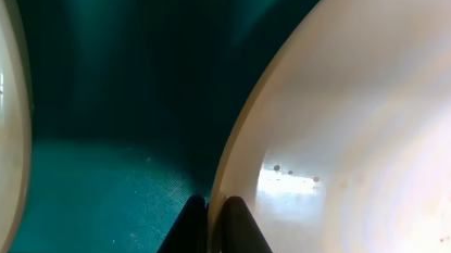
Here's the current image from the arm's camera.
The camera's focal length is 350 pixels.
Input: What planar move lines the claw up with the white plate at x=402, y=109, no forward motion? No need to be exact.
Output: right: 0.05 meters, up: 0.03 meters
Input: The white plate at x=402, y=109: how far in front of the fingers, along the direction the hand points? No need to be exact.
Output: 0.01 meters
